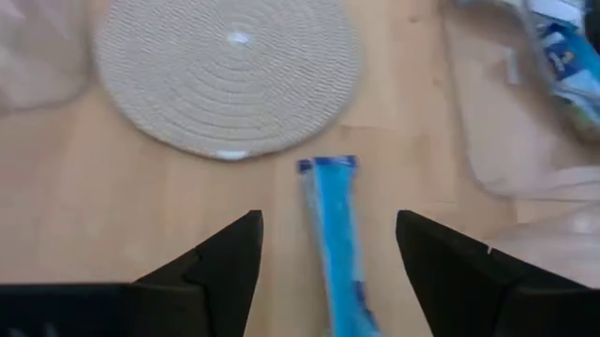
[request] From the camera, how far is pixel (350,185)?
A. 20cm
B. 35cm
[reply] A
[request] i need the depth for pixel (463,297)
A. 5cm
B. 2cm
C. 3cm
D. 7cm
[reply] D
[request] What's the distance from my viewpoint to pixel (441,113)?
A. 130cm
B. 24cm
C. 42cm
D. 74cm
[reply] B
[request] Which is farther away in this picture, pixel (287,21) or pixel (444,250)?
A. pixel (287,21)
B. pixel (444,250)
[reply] A
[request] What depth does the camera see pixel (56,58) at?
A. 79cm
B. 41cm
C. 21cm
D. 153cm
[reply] C
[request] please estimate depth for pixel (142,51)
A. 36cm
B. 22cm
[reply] B
